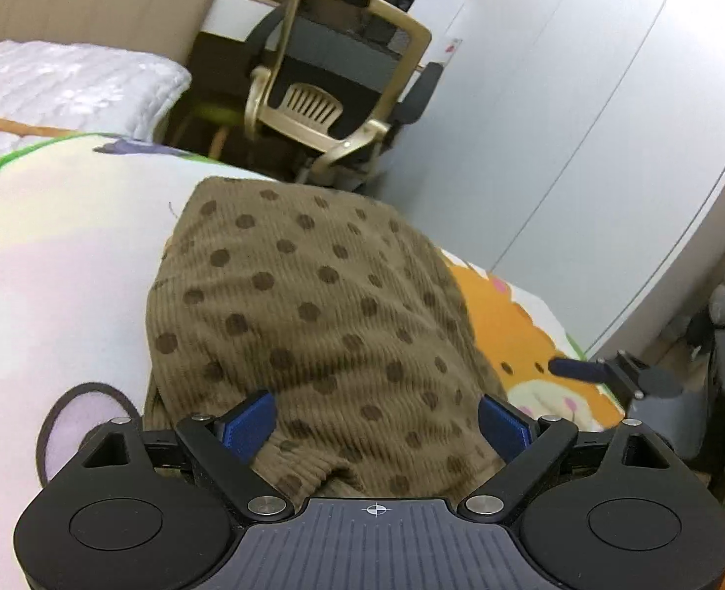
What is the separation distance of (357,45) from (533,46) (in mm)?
608

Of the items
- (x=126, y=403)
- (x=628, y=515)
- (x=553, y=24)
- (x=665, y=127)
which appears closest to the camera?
(x=628, y=515)

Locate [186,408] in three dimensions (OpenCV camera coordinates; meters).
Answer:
(-0.063, 0.040, 0.117)

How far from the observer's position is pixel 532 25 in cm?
91.7

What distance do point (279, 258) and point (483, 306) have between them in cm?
26.7

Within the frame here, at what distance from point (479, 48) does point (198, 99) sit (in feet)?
3.623

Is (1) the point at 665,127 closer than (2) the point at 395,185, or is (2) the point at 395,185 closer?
(1) the point at 665,127

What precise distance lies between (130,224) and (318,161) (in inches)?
34.77

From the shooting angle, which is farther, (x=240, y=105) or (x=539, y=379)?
(x=240, y=105)

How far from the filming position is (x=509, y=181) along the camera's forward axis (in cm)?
100.3

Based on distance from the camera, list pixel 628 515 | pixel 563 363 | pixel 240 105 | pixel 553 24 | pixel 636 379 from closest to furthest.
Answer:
pixel 628 515 < pixel 636 379 < pixel 563 363 < pixel 553 24 < pixel 240 105

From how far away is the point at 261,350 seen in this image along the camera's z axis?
14.5cm

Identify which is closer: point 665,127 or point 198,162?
point 198,162

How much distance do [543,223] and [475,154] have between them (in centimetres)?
37.4

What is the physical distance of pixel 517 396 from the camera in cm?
28.8

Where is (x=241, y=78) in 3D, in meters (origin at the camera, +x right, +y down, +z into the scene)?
(-0.471, -0.834, 1.195)

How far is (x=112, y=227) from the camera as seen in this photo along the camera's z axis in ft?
0.715

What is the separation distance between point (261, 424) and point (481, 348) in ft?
0.806

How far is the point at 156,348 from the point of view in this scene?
125mm

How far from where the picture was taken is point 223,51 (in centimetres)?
109.6

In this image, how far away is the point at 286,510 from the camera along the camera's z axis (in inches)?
2.34

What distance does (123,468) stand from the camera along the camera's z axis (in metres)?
0.062

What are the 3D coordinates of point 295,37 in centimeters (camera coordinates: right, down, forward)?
(-22.9, -85.5, 100.1)
